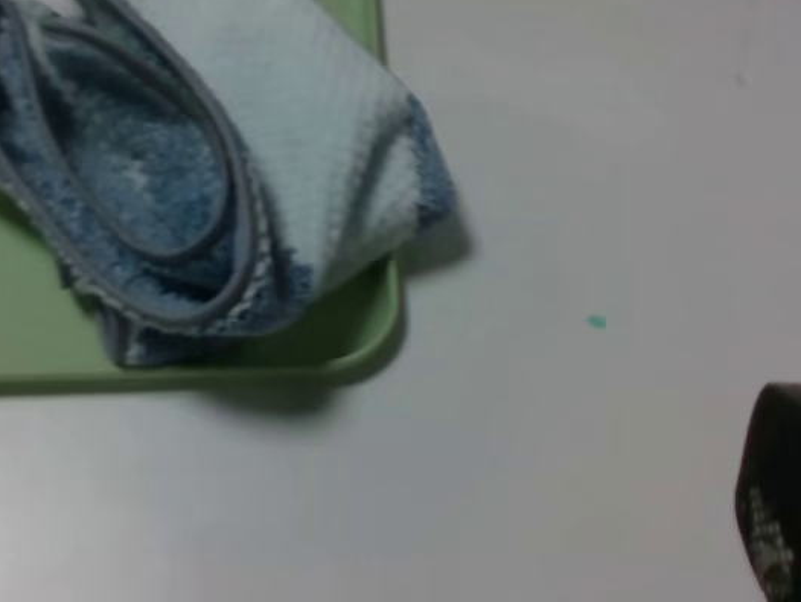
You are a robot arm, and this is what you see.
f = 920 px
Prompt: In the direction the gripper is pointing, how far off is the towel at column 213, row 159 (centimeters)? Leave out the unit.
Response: 22.9

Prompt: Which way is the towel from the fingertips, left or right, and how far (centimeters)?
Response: left: 4.3

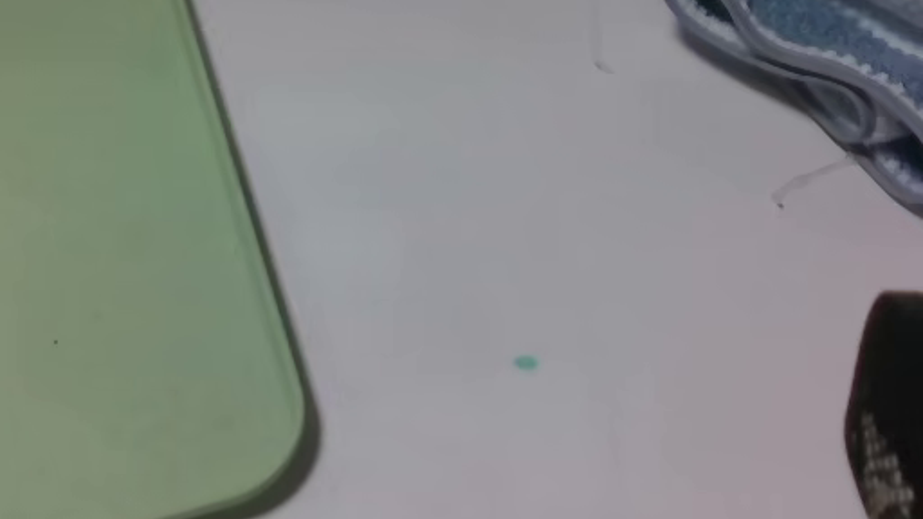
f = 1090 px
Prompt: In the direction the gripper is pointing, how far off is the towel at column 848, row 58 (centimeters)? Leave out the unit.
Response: 36.0

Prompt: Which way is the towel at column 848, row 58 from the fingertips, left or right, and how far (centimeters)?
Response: right: 21.8

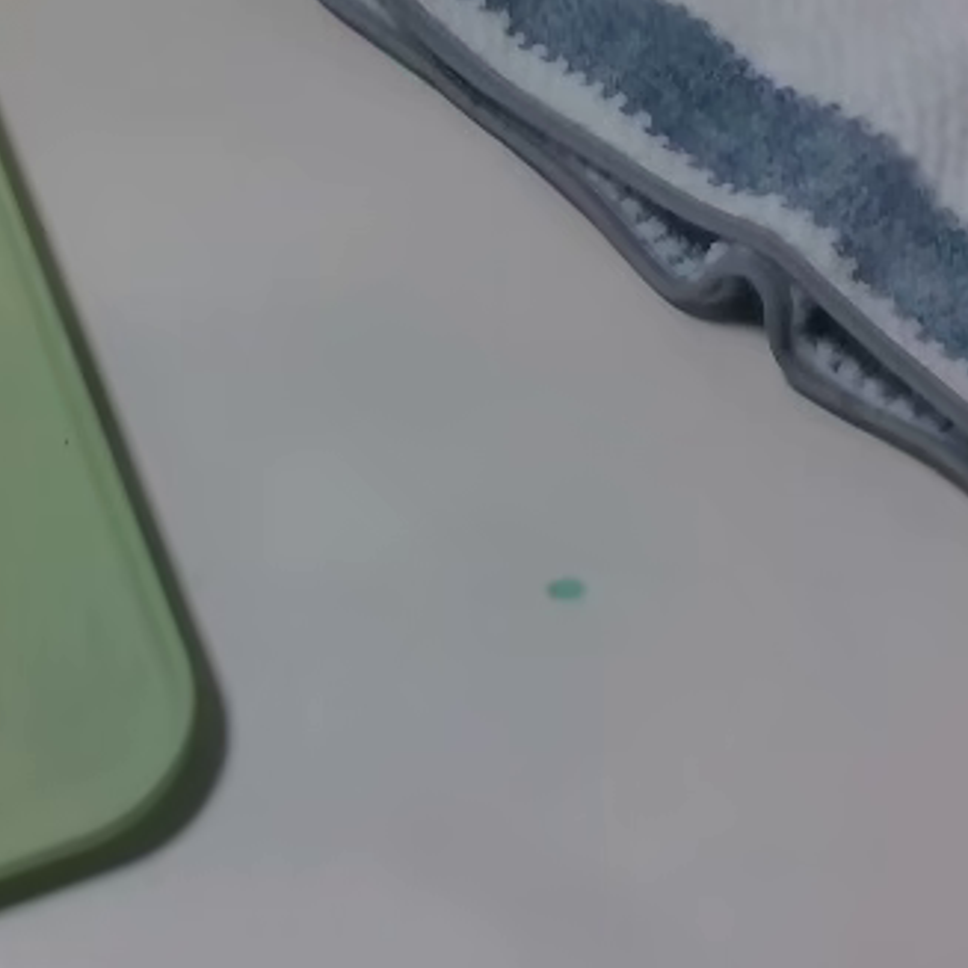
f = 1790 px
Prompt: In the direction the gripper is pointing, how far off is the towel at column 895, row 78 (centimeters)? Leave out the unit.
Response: 36.7

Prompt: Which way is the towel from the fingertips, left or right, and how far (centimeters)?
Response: right: 14.2

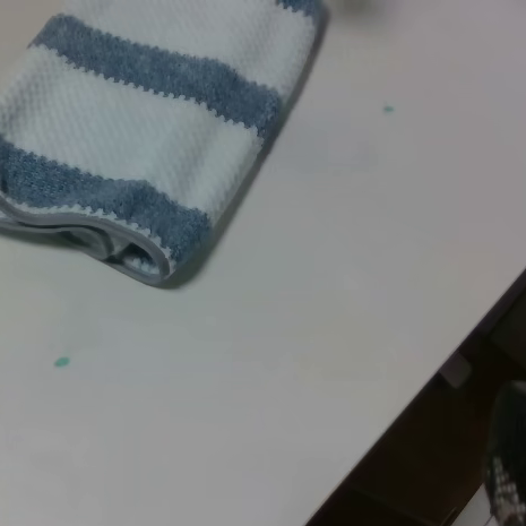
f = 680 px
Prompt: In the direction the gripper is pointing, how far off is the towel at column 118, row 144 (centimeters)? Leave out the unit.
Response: 37.2

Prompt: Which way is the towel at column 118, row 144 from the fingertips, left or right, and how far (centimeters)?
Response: left: 4.1

